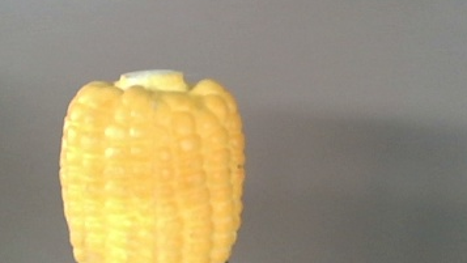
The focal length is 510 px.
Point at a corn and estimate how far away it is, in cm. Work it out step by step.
Position in the image: (152, 148)
Edge pixels: (71, 240), (234, 240)
Size in pixels = 234 - 71 = 163 px
Actual size: about 4.1 cm
Depth = focal length * actual size / size in pixels = 510 * 4.1 / 163 = 12.8 cm
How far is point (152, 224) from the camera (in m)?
0.121
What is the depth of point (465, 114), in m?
0.395
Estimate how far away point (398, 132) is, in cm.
40.3
